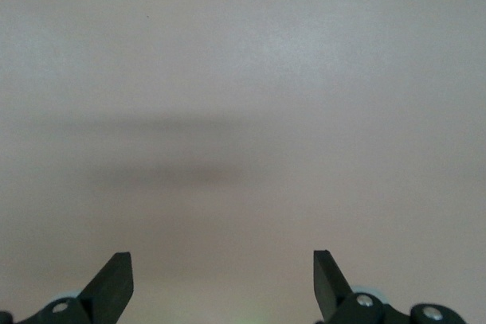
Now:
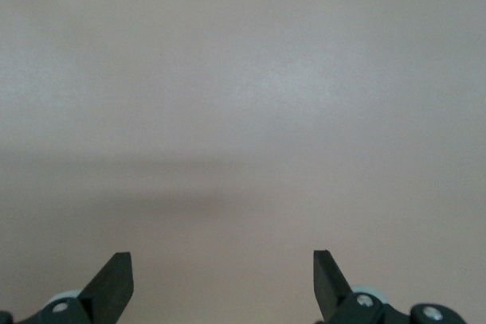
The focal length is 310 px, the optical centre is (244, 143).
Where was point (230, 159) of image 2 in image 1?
[228, 134]
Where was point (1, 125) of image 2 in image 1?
out of view
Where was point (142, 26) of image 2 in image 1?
out of view
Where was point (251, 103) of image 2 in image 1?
[250, 72]
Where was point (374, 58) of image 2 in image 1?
[391, 18]
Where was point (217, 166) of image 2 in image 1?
[214, 142]
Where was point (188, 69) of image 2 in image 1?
[179, 33]
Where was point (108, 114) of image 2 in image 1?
[92, 85]
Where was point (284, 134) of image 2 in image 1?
[287, 105]
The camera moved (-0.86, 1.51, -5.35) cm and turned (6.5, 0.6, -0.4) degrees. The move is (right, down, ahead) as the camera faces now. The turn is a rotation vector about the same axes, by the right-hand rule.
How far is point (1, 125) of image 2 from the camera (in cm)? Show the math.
Same point in image 1: out of view, so can't triangulate
Depth by eye ~ 61.2 cm
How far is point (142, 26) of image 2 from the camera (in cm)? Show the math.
Same point in image 1: out of view, so can't triangulate
Depth by eye ~ 59.5 cm
